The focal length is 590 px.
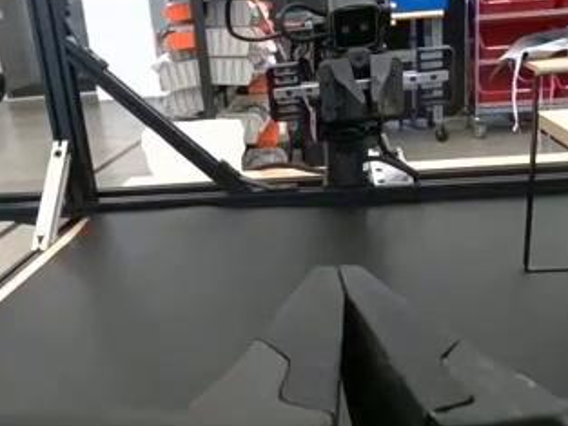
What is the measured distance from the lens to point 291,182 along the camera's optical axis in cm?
81.0

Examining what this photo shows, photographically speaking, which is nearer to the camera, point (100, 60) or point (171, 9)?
point (100, 60)

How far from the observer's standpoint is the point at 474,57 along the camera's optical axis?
427.1 centimetres

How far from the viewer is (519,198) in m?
0.71

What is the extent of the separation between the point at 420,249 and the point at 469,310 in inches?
5.06

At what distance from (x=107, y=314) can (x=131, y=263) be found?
10.7cm

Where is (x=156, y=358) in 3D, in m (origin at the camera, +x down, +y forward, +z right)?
(0.111, 0.453, -0.097)

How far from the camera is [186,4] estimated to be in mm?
2621

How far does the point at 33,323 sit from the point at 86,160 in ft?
1.00

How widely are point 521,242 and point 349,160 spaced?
0.23 m

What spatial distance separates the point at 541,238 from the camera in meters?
0.60

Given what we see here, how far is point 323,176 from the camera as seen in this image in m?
0.80

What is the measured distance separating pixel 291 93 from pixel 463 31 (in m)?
4.11

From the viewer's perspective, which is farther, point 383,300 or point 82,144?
point 82,144

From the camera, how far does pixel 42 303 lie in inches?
21.89

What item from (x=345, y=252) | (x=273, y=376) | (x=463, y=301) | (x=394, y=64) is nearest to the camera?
(x=273, y=376)

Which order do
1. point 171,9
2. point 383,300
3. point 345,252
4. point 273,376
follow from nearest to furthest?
point 273,376 < point 383,300 < point 345,252 < point 171,9

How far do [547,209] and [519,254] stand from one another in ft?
0.44

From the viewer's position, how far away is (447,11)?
429.0 centimetres

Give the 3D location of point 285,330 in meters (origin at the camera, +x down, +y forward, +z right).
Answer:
(0.015, 0.077, 0.000)

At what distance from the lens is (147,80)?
509.8cm

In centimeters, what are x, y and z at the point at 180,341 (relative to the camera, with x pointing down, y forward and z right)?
(10.2, 47.2, -8.3)

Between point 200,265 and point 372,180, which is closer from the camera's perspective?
point 200,265
